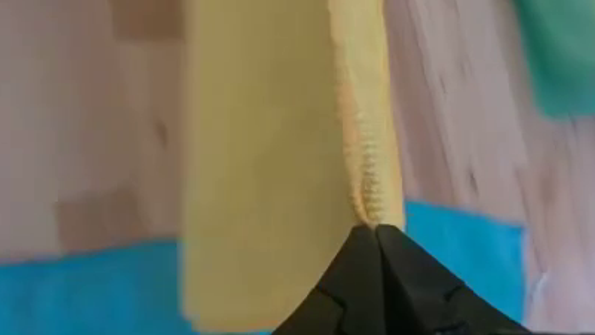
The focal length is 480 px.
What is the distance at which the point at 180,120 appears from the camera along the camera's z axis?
0.261 metres

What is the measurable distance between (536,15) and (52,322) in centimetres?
41.5

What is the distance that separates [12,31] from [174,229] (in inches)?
4.71

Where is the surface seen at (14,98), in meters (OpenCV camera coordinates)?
(-0.129, -0.032, 0.225)

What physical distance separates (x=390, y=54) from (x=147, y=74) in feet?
0.562

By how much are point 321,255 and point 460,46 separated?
0.286 metres

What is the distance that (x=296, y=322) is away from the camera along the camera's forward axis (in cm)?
6.4

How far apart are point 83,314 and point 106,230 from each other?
1.55 inches

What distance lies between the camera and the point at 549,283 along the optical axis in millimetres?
392

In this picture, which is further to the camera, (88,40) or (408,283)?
(88,40)

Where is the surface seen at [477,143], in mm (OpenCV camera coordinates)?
(141, -19, 372)

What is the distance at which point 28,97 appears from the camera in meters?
0.228

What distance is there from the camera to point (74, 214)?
23.1 cm

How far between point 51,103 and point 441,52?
0.887ft

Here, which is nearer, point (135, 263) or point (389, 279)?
point (389, 279)

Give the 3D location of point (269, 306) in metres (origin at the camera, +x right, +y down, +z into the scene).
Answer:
(-0.010, 0.049, 0.171)

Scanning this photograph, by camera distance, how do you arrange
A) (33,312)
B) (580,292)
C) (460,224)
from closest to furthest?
(33,312) → (460,224) → (580,292)

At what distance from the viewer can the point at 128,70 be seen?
25.2 centimetres

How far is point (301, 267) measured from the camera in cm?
15.9

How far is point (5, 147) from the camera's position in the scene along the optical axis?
0.726 ft

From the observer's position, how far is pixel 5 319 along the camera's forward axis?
211mm

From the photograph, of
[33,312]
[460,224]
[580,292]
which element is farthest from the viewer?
[580,292]

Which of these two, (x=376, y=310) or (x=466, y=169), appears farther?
(x=466, y=169)
